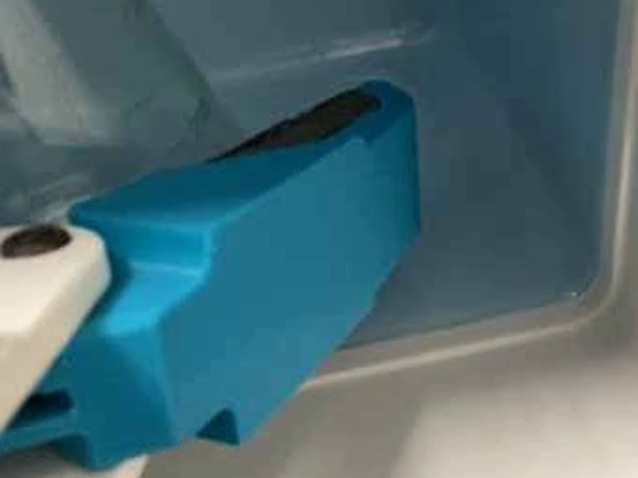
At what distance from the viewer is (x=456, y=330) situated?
166 mm

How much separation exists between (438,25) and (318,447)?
0.142m

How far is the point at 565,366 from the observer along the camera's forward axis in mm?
155

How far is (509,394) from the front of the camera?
154mm

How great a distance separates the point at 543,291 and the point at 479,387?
1.04 inches

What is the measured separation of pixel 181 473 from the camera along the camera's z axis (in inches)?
6.13

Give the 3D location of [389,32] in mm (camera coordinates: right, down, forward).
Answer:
(21, -63, 248)

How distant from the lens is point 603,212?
153mm

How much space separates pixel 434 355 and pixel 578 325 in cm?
3.0

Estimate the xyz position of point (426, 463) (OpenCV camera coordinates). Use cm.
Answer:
(2.0, 4.1, 14.8)

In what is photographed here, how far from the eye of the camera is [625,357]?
148mm

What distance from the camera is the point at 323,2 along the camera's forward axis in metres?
0.243

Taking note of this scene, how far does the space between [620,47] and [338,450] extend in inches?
3.49

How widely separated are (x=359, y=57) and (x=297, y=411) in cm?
12.5

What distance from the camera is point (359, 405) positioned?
159 millimetres

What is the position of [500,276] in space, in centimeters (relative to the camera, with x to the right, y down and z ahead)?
(3.9, 0.8, 17.4)

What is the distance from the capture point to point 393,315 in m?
0.172
